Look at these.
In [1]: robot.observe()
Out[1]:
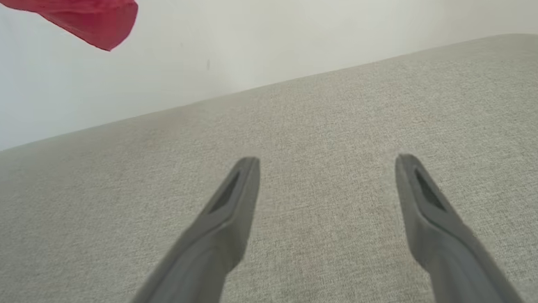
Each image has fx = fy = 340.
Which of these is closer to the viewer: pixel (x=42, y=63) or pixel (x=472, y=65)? pixel (x=472, y=65)
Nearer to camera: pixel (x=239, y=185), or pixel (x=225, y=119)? pixel (x=239, y=185)
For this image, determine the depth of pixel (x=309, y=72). 0.603 m
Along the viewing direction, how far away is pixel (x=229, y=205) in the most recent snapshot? 0.091 m
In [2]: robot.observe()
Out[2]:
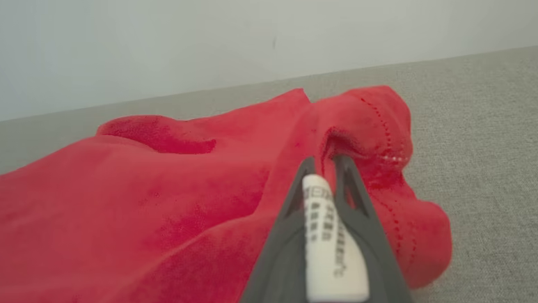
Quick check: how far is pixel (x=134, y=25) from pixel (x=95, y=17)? 0.063 m
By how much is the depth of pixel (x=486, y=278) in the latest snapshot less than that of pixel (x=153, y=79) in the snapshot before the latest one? 0.490 m
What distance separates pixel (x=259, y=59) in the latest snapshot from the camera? 0.579 m
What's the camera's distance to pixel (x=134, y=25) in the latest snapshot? 0.594 m
